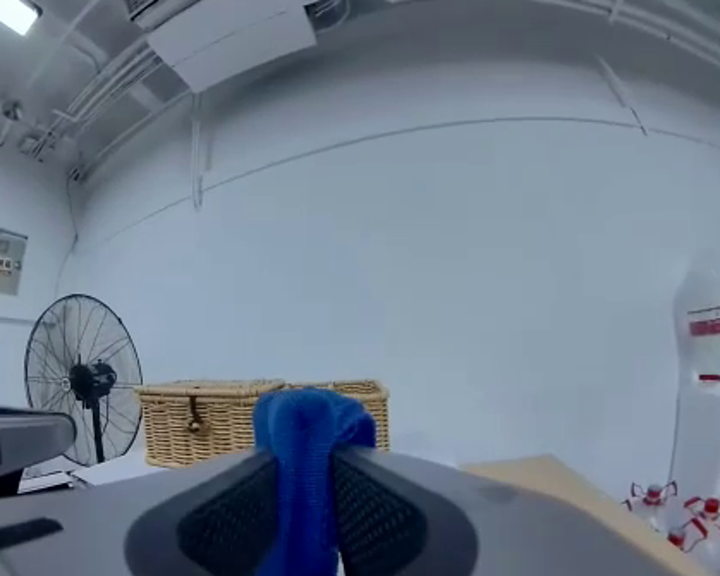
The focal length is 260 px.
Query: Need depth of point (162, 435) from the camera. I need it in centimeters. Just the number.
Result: 22.6
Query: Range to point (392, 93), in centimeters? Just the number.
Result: 132.3
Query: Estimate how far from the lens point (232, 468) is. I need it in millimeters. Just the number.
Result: 67
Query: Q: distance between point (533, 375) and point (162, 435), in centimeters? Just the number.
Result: 113.5
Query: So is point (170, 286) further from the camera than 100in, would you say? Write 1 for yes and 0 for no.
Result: 0
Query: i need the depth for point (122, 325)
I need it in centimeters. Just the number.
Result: 77.8
